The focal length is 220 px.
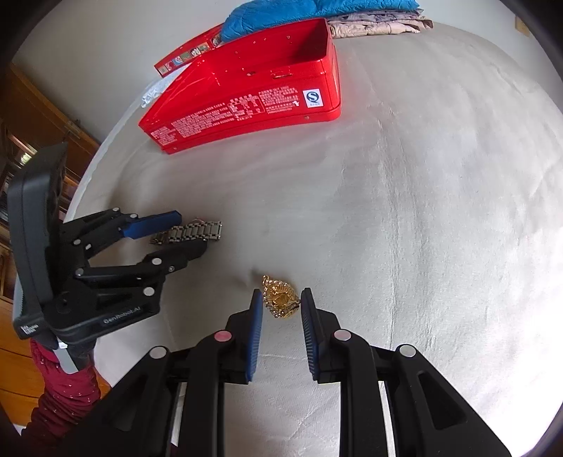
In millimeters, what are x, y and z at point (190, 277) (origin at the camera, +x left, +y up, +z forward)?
(78, -32, 172)

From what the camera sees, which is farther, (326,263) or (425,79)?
(425,79)

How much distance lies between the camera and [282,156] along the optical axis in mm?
186

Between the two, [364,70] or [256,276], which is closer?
[256,276]

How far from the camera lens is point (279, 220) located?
16.3 centimetres

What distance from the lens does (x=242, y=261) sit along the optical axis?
16.0 cm

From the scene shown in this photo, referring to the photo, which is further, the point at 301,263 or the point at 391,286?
the point at 301,263

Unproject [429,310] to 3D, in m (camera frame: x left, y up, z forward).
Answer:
(-0.091, -0.044, 0.106)

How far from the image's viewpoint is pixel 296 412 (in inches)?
4.22

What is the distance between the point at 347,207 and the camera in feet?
0.486

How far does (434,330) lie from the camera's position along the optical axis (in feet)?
0.327

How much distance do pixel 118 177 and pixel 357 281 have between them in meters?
0.433

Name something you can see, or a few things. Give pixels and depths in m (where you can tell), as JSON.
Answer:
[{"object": "wooden cabinet", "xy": [31, 148]}, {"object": "gold pendant", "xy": [281, 297], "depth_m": 0.127}]

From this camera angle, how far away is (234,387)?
0.412 feet

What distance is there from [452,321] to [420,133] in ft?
0.520

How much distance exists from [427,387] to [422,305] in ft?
0.239

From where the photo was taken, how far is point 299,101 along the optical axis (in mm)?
170
